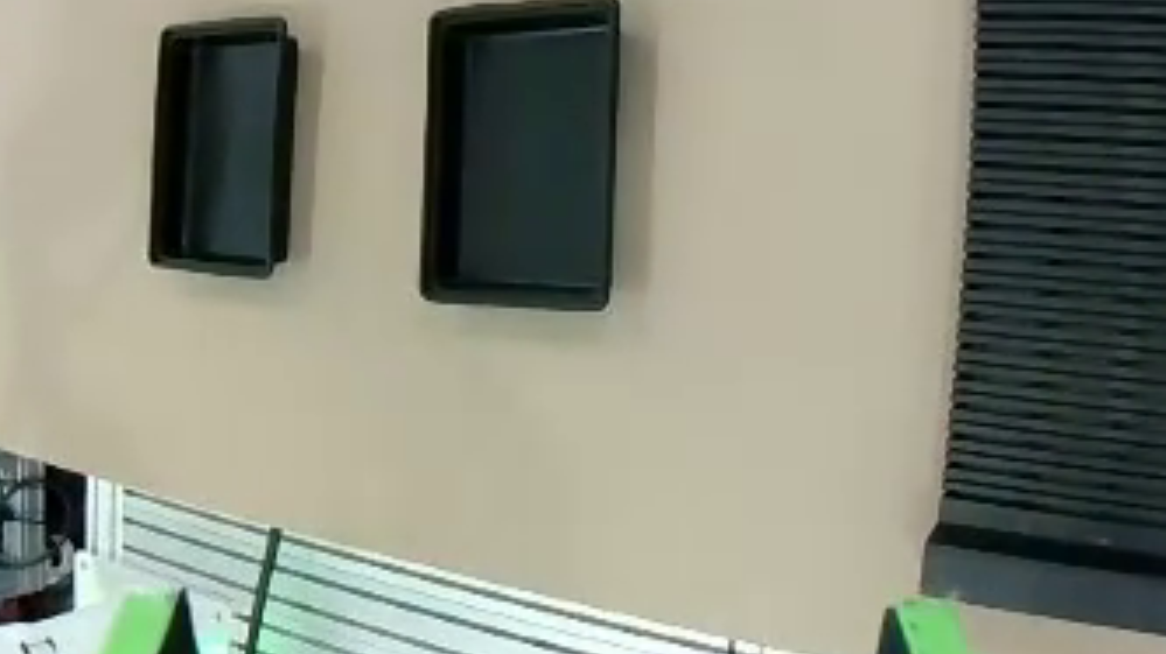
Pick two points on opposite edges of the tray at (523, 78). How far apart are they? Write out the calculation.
Physical size ≈ 12.4 cm
Opposite edges: (428, 148), (614, 154)
Apparent size = √((614 - 428)² + (154 - 148)²) = 186 px
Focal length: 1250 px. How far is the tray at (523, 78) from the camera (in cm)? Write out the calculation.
Depth = focal length × physical size / apparent size = 1250 × 12.4 / 186 = 83.3 cm
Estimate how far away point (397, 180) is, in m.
0.857
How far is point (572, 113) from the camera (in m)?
0.781
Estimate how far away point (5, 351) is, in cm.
111.5
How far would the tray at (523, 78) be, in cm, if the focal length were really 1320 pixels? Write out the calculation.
Depth = focal length × physical size / apparent size = 1320 × 12.4 / 186 = 88.0 cm
